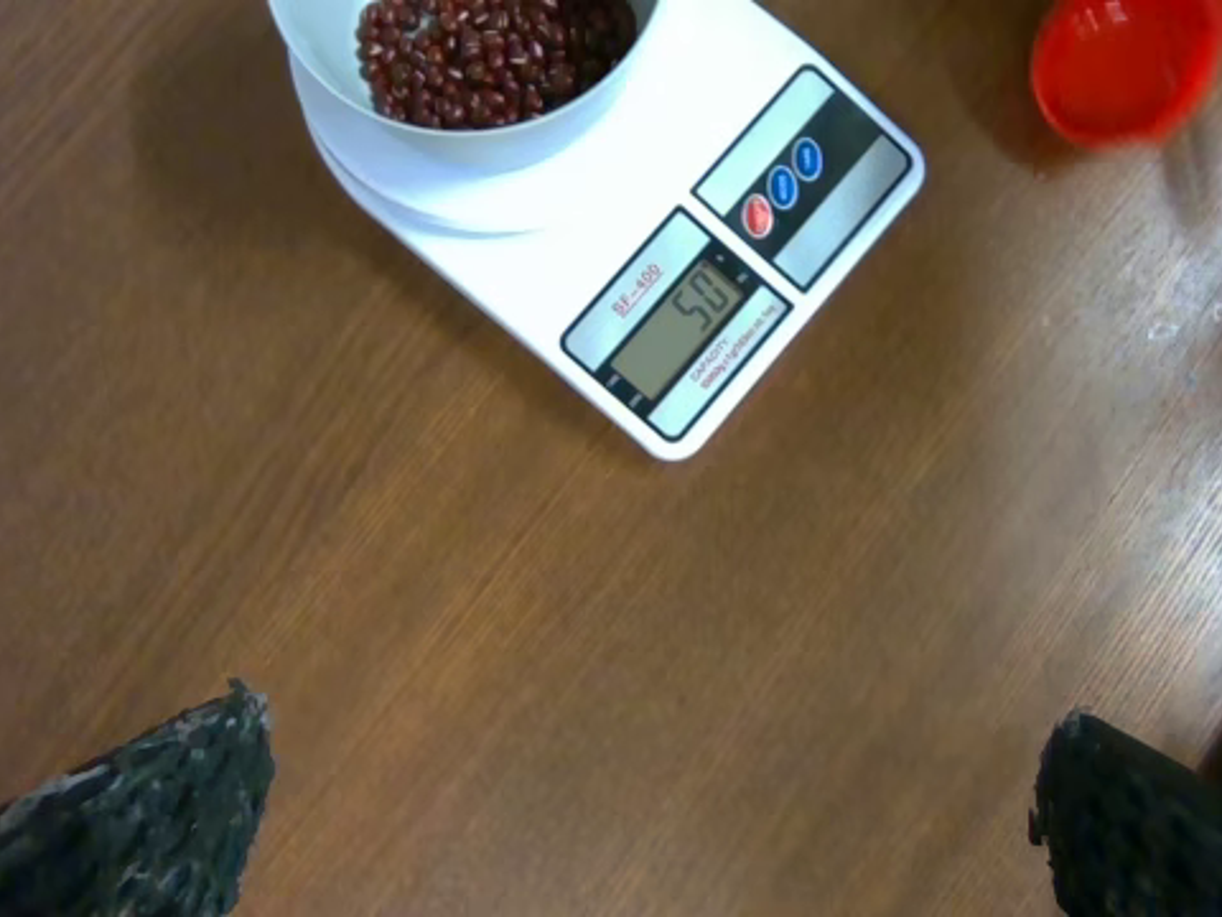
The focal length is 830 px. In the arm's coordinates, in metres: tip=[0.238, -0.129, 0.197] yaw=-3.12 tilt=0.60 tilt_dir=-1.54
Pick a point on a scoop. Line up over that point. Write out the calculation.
Scoop: pixel (1129, 52)
Where the gripper would land: (669, 633)
Offset right in the image ≈ 0.170 m
Offset up in the image ≈ 0.215 m
Image right, in the arm's axes = (cos(yaw), sin(yaw)) = (cos(-3.12), sin(-3.12)) = (-1.000, -0.022)
Image up, in the arm's axes = (-sin(yaw), cos(yaw)) = (0.022, -1.000)
Move = offset right * image right + offset up * image up = 0.170 * (-1.000, -0.022) + 0.215 * (0.022, -1.000) = (-0.165, -0.219) m
Goal = tip + move = (0.238, -0.129) + (-0.165, -0.219) = (0.073, -0.348) m
Distance to move = sqrt((-0.165)^2 + (-0.219)^2) = 0.274 m
Already lined up (within 0.02 m)? 0.274 >= 0.02, so no
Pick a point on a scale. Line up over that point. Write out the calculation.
Scale: pixel (653, 253)
Where the gripper would land: (669, 633)
Offset right in the image ≈ -0.007 m
Offset up in the image ≈ 0.135 m
Image right, in the arm's axes = (cos(yaw), sin(yaw)) = (cos(-3.12), sin(-3.12)) = (-1.000, -0.022)
Image up, in the arm's axes = (-sin(yaw), cos(yaw)) = (0.022, -1.000)
Move = offset right * image right + offset up * image up = -0.007 * (-1.000, -0.022) + 0.135 * (0.022, -1.000) = (0.010, -0.135) m
Goal = tip + move = (0.238, -0.129) + (0.010, -0.135) = (0.248, -0.264) m
Distance to move = sqrt(0.010^2 + (-0.135)^2) = 0.135 m
Already lined up (within 0.02 m)? 0.135 >= 0.02, so no
